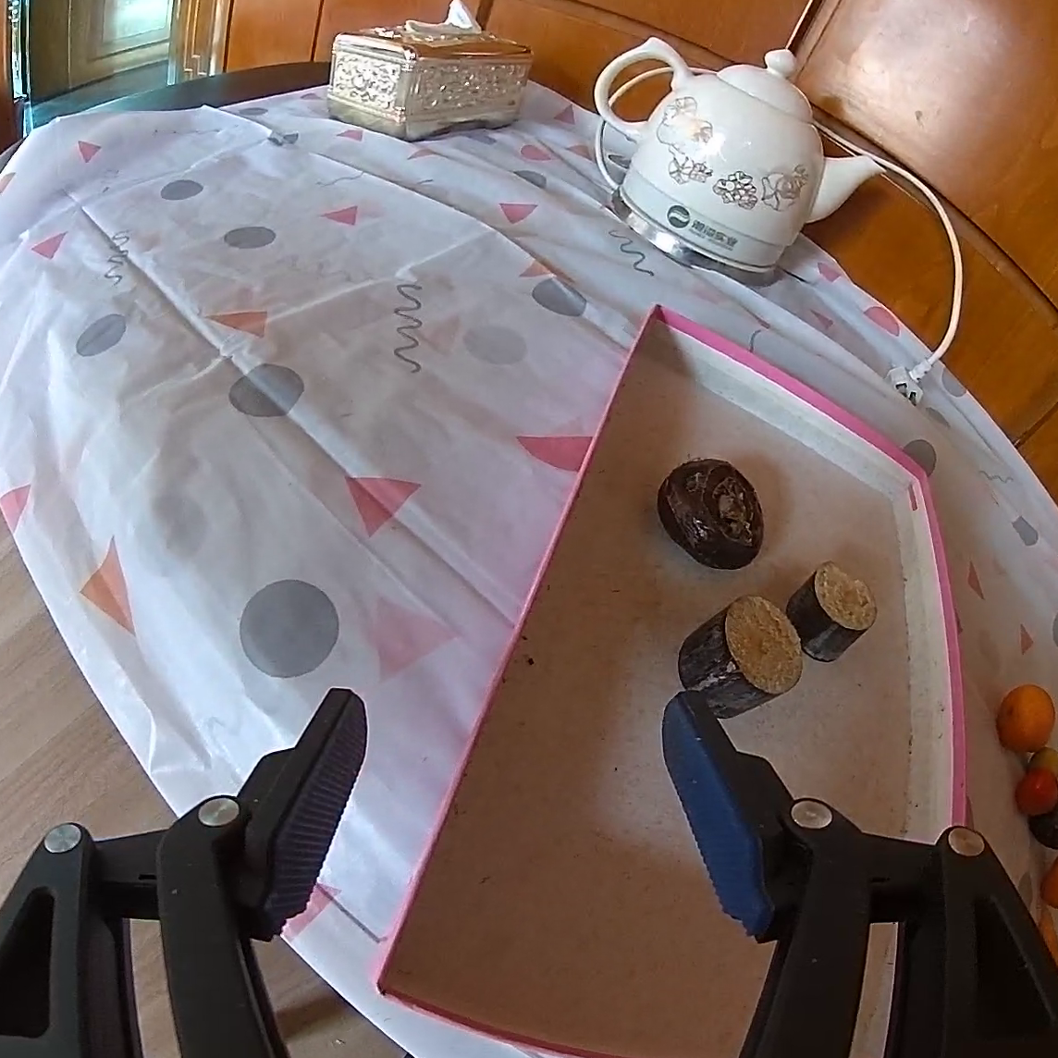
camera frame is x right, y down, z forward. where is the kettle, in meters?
[0.151, -0.258, 0.311]
